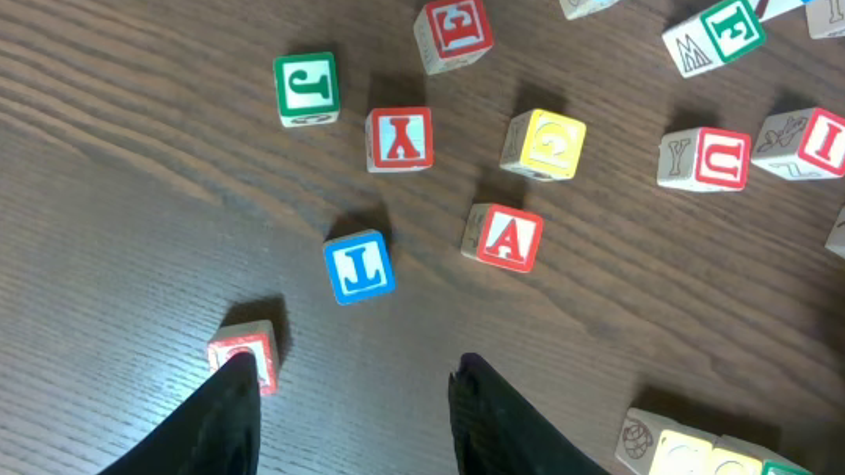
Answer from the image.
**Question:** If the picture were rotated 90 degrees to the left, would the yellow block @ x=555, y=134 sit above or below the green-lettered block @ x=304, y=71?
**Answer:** Above.

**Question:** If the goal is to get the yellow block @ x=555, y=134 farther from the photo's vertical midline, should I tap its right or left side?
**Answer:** Left.

